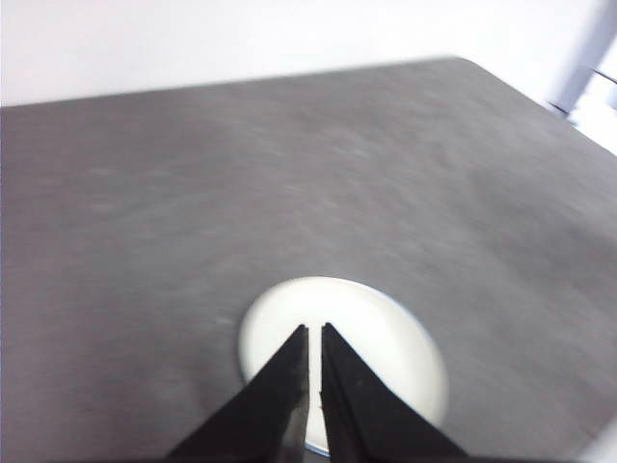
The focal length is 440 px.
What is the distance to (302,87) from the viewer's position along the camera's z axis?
0.885m

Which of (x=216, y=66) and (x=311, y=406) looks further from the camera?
(x=216, y=66)

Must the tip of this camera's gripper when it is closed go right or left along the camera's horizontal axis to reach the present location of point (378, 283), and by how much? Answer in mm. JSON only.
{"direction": "right", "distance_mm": 79}

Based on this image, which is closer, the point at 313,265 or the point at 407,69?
the point at 313,265

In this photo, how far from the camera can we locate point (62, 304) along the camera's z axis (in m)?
0.461

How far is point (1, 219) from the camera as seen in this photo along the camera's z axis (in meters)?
0.525

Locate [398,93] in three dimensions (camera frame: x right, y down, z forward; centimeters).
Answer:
(17.8, -29.9, 94.5)

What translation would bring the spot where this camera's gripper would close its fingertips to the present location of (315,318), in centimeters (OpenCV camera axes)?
(-0.1, 6.9, 37.4)

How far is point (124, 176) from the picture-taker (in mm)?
615

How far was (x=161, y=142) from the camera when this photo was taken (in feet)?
2.236

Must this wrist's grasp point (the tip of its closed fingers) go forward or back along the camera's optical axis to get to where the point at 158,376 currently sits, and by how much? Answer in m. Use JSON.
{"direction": "forward", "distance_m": 0.301}

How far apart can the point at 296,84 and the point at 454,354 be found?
2.034 ft

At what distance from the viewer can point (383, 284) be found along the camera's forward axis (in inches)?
21.88

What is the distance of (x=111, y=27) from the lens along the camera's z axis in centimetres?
67.9

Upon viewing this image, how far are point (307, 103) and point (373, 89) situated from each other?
179 mm

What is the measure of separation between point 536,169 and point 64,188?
0.785m

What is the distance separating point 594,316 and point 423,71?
0.687 meters

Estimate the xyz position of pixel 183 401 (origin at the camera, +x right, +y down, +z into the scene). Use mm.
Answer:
(-124, 159, 412)

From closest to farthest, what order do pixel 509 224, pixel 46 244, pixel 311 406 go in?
1. pixel 311 406
2. pixel 46 244
3. pixel 509 224

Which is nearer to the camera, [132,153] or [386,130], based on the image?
[132,153]

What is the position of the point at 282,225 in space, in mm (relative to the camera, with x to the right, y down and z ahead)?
(-45, -9, 602)

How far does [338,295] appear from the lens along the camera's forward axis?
51.8 cm

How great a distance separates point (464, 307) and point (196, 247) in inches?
13.57

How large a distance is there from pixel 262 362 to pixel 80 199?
32.9cm

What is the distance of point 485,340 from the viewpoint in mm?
524

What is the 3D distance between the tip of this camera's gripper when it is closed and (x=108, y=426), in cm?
35.0

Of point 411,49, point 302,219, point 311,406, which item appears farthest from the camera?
point 411,49
